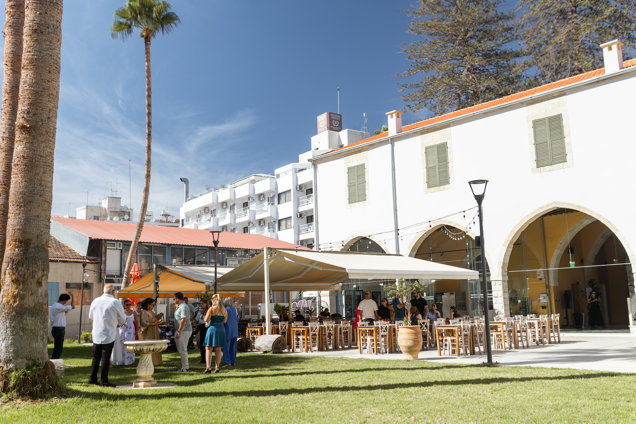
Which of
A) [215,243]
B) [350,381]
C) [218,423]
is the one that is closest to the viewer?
[218,423]

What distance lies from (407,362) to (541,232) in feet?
34.1

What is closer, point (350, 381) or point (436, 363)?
point (350, 381)

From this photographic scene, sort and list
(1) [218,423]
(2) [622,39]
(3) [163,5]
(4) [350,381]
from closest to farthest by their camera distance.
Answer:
(1) [218,423] < (4) [350,381] < (3) [163,5] < (2) [622,39]

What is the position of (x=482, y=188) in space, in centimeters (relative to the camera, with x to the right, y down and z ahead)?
(310, -44, 1014)

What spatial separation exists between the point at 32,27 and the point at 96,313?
12.9 ft

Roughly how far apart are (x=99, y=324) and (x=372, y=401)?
157 inches

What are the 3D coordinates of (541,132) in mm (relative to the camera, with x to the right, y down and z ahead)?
(7216, -2550, 17375)

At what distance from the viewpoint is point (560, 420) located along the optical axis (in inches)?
201

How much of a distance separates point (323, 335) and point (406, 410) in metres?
8.23

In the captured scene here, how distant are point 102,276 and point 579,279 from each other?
19756mm

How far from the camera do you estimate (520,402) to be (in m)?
6.02

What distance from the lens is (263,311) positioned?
99.8 feet

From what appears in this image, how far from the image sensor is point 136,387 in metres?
7.55

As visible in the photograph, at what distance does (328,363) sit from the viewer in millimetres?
10391

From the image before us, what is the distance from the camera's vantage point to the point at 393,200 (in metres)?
21.1

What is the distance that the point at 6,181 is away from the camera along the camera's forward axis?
9.92 m

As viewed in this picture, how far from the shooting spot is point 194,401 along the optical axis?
6473 mm

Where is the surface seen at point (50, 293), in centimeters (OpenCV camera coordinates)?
(-1129, 343, 2269)

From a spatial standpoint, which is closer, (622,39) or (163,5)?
(163,5)

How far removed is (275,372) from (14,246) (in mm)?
4648

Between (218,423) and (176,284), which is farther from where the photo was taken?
(176,284)

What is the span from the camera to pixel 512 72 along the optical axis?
27875 mm
